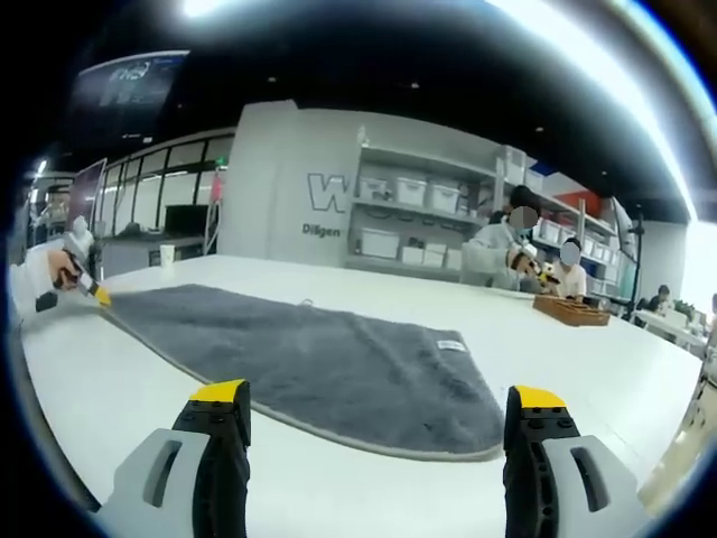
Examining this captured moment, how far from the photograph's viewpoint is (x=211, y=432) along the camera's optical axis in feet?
0.209

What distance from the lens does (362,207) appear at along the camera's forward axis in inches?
107.19

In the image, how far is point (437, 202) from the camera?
2147 millimetres

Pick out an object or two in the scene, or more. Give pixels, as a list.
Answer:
- light strip (584,66)

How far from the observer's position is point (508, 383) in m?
0.294

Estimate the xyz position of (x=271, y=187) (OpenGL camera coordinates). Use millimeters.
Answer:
(-1198, 1092, -2492)

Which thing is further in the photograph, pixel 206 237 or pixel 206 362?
pixel 206 237

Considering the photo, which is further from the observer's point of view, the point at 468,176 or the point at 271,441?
the point at 468,176

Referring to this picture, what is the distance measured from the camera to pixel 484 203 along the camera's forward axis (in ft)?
9.127

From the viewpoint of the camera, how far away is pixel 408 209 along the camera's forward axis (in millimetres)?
2135

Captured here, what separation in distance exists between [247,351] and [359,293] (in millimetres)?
479

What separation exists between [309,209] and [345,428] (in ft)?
9.130

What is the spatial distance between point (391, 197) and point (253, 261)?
155.0 centimetres

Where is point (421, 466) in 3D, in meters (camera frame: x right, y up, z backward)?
(0.043, -0.164, -0.156)

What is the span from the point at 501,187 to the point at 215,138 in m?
4.195

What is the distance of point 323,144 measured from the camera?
2529 mm

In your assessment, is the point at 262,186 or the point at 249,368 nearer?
the point at 249,368

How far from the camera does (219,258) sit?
1.013m
